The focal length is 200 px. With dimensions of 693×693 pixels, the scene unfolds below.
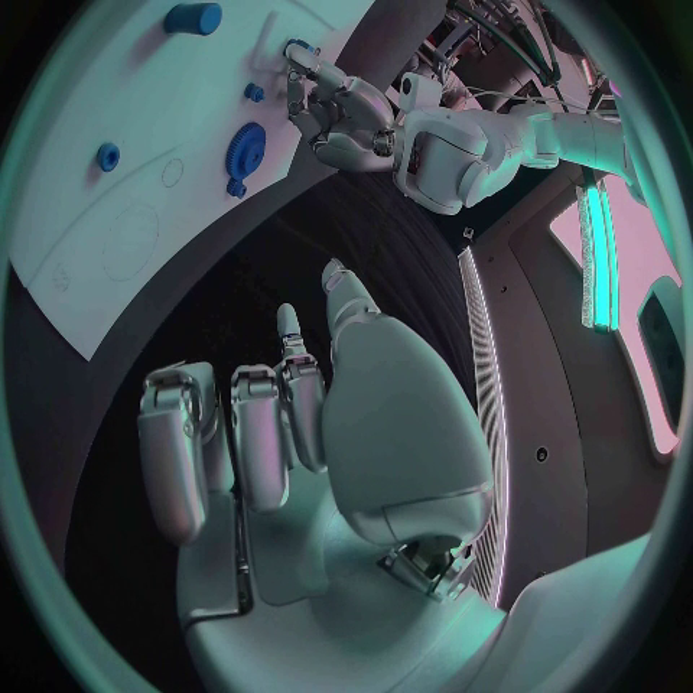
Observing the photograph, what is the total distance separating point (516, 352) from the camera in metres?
1.268

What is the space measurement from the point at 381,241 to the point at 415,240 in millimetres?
649

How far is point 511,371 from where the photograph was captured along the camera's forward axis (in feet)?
4.068

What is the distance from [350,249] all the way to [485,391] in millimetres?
1428

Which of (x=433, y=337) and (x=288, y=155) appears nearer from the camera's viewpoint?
(x=288, y=155)

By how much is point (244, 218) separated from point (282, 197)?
0.440 ft

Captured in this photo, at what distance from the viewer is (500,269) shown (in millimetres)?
1802

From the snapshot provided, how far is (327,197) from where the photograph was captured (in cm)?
94.3

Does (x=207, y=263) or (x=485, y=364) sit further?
(x=485, y=364)

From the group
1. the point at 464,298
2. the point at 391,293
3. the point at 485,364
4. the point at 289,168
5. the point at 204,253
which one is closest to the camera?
the point at 204,253

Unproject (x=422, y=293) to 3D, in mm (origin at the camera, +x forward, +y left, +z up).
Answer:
(1298, -580, 297)

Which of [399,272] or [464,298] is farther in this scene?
[464,298]

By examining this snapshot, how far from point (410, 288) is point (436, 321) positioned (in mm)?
301

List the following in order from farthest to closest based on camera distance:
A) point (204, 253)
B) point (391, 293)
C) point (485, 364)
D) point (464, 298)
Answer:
1. point (464, 298)
2. point (485, 364)
3. point (391, 293)
4. point (204, 253)

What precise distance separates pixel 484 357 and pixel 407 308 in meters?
1.063

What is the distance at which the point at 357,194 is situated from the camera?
47.66 inches

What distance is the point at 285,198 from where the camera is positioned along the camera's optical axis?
421 mm

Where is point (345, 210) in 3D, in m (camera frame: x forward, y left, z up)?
(1.023, -0.029, 0.629)

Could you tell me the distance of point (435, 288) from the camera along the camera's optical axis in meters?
1.519

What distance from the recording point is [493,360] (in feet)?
4.739

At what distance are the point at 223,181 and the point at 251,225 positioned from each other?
7.24 inches

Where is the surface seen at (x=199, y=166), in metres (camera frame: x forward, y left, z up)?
(0.135, 0.143, 0.146)

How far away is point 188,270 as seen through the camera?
236 mm
